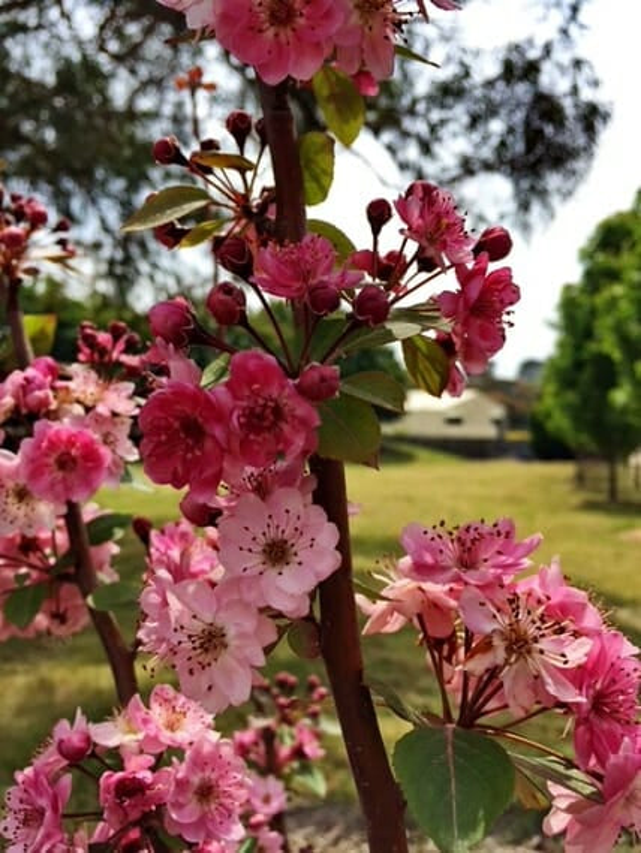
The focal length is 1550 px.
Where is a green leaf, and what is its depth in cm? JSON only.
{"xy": [166, 207], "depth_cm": 49.7}
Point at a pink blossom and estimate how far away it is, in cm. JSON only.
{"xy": [466, 552], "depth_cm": 47.6}
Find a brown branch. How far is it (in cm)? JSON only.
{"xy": [101, 617], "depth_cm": 65.5}
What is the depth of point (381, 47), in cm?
48.0
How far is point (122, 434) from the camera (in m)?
0.66
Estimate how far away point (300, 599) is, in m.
0.45
